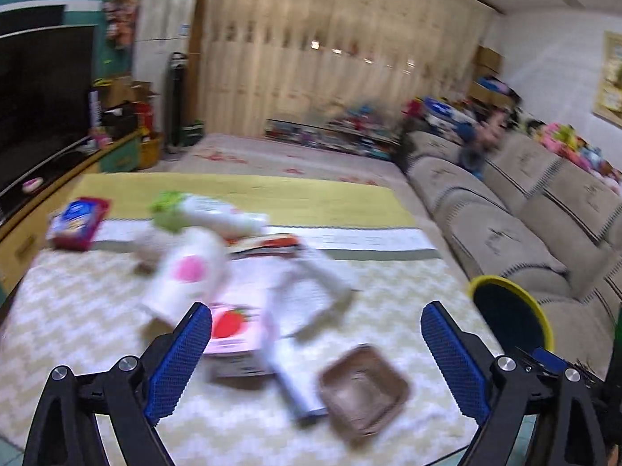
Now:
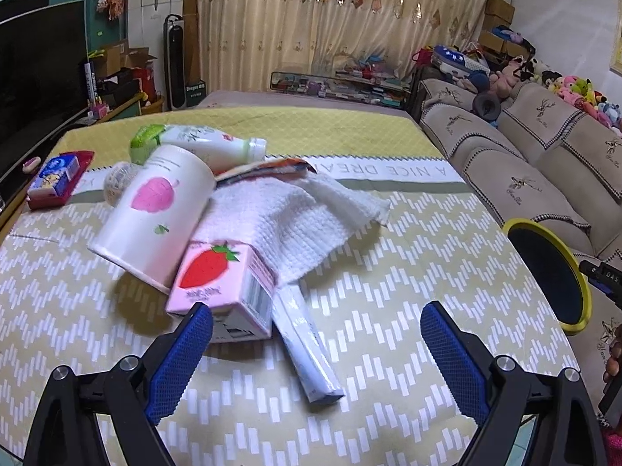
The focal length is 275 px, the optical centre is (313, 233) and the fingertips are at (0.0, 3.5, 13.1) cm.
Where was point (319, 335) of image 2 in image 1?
[307, 373]
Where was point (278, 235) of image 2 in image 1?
[278, 301]
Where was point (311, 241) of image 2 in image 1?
[302, 305]
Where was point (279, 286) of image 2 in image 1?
[277, 338]
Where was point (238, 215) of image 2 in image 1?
[249, 286]
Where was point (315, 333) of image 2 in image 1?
[303, 371]
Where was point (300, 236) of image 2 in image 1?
[294, 302]
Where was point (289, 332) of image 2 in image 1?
[285, 370]
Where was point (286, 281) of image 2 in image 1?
[283, 335]
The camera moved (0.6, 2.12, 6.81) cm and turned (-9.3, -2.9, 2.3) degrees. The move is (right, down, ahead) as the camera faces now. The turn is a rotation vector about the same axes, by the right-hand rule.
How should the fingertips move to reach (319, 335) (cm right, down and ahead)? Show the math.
In image 1: (307, 373)
Lens distortion: too large to triangulate
Depth: about 15.1 cm
Right of the camera: about 0.4 cm
Down from the camera: about 5.9 cm
Offset = (right, down, depth) - fingertips = (0.4, 5.9, 15.1) - (0.0, 3.5, 13.1) = (0.4, 2.4, 2.0) cm
Is that point where the fingertips would close? no
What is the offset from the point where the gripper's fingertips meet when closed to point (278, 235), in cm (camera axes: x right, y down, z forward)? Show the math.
In image 1: (278, 301)
Lens distortion: too large to triangulate
Depth: about 17.5 cm
Right of the camera = (x - centre x) * depth / focal length = (278 - 313) * 17.5 / 275 = -2.2 cm
Down from the camera = (y - centre y) * depth / focal length = (235 - 233) * 17.5 / 275 = 0.1 cm
Offset = (right, down, depth) - fingertips = (-2.2, 0.1, 17.5) - (0.0, 3.5, 13.1) = (-2.2, -3.4, 4.4) cm
Is that point where the fingertips would close? no
